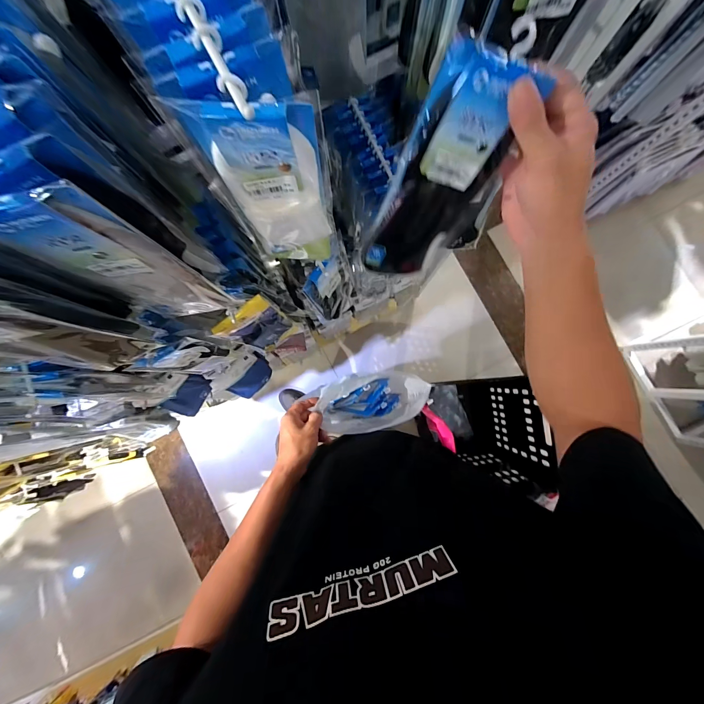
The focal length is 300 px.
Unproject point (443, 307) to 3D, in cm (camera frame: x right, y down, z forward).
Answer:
(47.5, -23.2, 158.1)

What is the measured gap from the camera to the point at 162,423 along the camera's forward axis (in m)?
0.87

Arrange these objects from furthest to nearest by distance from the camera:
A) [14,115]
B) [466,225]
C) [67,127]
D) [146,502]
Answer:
[146,502]
[466,225]
[67,127]
[14,115]

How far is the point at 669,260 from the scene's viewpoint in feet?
5.52

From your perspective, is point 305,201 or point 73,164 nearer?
point 73,164

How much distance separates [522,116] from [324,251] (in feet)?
0.81

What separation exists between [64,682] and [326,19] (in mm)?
2902

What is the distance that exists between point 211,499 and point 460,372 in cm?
150.0

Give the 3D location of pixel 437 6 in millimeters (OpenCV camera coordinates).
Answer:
(92, -375, 329)

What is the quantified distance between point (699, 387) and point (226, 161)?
2.09 meters

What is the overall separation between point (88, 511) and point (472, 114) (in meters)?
2.39

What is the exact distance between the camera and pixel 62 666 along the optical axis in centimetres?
168.4

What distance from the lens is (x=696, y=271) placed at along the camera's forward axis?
68.78 inches

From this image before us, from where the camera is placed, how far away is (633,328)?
158.7 cm

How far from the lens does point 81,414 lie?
28.45 inches

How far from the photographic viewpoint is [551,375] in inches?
13.42

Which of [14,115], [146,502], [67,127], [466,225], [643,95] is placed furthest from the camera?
[146,502]

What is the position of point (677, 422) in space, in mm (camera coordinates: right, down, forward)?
(1689, 368, 1575)

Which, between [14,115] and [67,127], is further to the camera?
[67,127]

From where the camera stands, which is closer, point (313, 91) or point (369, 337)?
point (313, 91)

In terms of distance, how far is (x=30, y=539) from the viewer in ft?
5.68

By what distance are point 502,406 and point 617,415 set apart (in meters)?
1.17

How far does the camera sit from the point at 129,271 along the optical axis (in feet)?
0.89
